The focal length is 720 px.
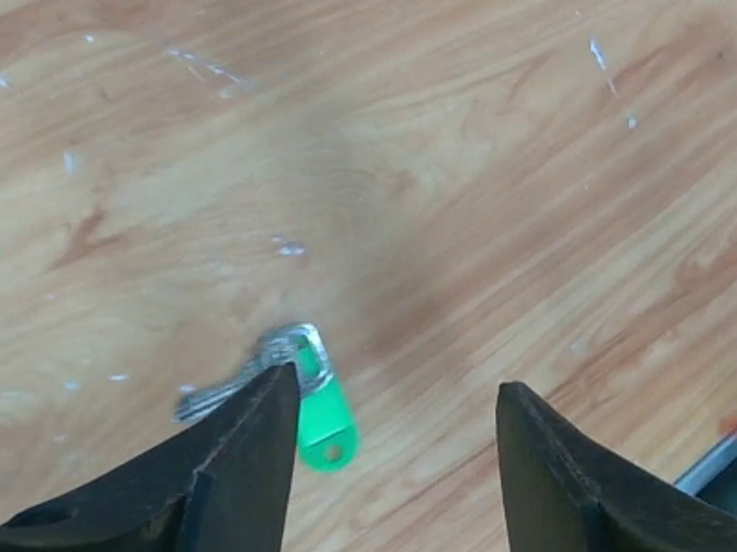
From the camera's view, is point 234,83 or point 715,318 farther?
point 715,318

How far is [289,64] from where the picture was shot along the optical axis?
0.25 m

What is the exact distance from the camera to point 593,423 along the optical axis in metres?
0.29

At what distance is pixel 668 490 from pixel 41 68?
214 millimetres

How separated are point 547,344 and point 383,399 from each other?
0.242 ft

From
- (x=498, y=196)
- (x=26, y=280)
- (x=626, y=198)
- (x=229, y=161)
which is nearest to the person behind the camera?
(x=26, y=280)

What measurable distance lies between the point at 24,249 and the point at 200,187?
0.06m

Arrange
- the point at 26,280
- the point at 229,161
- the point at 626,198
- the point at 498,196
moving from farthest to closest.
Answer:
1. the point at 626,198
2. the point at 498,196
3. the point at 229,161
4. the point at 26,280

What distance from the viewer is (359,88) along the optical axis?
0.857 feet

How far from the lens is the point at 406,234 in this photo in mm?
264

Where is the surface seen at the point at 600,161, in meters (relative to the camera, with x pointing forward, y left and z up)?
(0.298, -0.098, 0.048)

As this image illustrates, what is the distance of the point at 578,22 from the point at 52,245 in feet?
0.73

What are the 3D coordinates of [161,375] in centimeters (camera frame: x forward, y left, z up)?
(23.0, 6.6, -3.2)

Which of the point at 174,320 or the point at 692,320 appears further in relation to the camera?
the point at 692,320

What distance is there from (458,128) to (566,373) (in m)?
0.11

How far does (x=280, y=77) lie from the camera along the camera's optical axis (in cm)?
25.1

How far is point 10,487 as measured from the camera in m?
0.21

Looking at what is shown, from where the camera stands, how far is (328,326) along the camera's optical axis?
0.25 m

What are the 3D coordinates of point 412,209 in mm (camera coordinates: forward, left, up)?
(265, -16, 24)

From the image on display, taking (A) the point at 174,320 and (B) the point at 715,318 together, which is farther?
(B) the point at 715,318

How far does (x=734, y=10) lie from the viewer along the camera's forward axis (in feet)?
1.09

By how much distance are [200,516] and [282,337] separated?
16.3cm

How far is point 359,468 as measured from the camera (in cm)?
25.1
